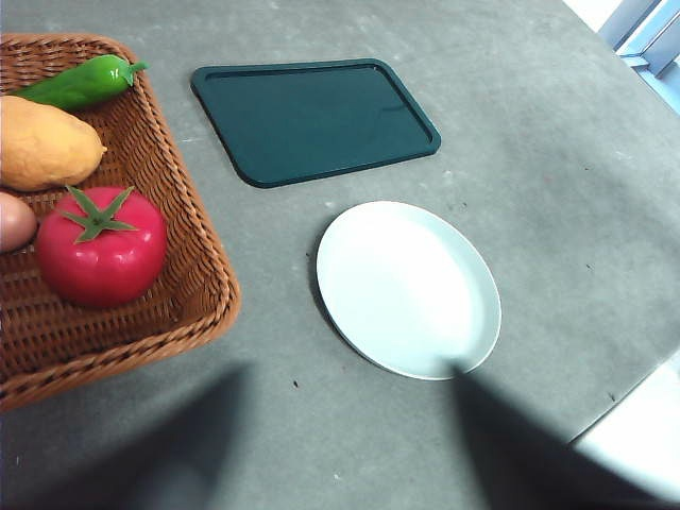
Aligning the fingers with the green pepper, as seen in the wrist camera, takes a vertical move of 6.7 cm up.
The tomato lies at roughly 30.0 cm from the camera.
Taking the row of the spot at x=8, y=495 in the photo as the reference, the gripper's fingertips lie above it.
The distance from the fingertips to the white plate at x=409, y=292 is 34.4 cm.
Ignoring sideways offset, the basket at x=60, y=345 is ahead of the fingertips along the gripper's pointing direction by 17.9 cm.
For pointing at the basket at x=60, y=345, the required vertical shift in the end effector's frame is down.
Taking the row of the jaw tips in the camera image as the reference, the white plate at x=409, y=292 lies above it.
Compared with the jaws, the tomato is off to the left.
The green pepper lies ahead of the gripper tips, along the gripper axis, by 30.2 cm.
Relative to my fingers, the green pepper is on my left.
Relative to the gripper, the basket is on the left.
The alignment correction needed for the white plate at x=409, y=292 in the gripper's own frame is 5.8 cm right and 12.4 cm down.
